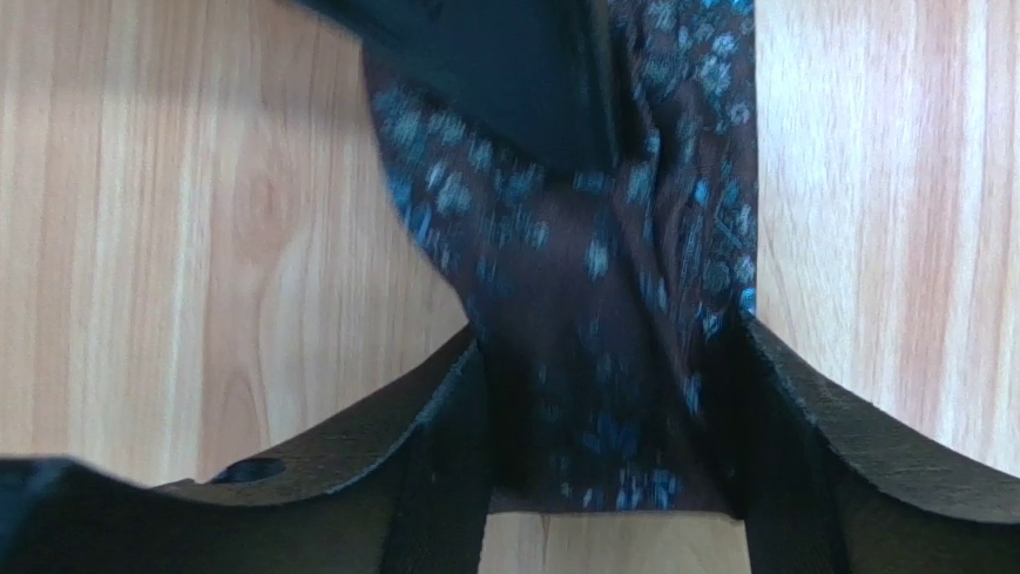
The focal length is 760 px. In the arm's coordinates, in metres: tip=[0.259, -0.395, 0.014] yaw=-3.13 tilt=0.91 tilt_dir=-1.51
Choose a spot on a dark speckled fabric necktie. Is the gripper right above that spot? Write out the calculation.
Dark speckled fabric necktie: at (594, 263)
Spot straight below the gripper: (619, 334)
Gap right in the picture ≈ -0.003 m
Gap up in the picture ≈ 0.013 m
Picture right, in the arm's axes = (cos(yaw), sin(yaw)) = (cos(-3.13), sin(-3.13)) = (-1.000, -0.012)
Picture up, in the arm's axes = (-sin(yaw), cos(yaw)) = (0.012, -1.000)
Move = gap right × picture right + gap up × picture up = -0.003 × (-1.000, -0.012) + 0.013 × (0.012, -1.000) = (0.003, -0.013) m
Goal = tip + move = (0.259, -0.395) + (0.003, -0.013) = (0.262, -0.408) m
Length of the move = √(0.003² + (-0.013)²) = 0.013 m
Lined up (within 0.02 m)? 0.013 < 0.02, so yes
